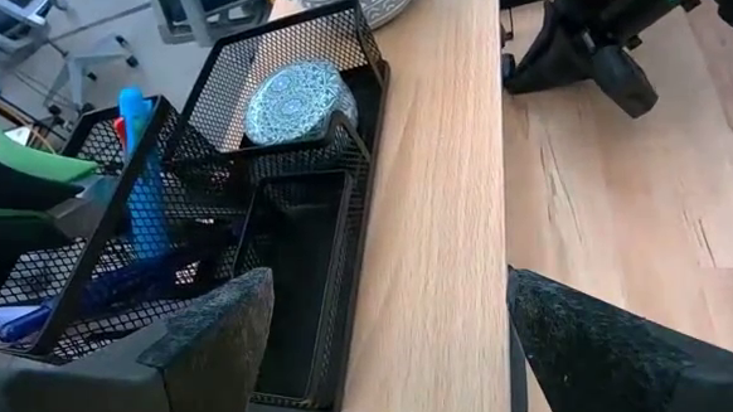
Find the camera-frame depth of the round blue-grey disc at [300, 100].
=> It's 22.1cm away.
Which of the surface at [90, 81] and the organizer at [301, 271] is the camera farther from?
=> The surface at [90, 81], it's more distant.
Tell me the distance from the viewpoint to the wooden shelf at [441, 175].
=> 21.5cm.
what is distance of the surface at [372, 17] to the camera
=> It's roughly 27.6cm from the lens.
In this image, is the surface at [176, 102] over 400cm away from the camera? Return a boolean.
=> false
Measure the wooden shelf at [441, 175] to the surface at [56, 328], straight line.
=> roughly 17.2cm
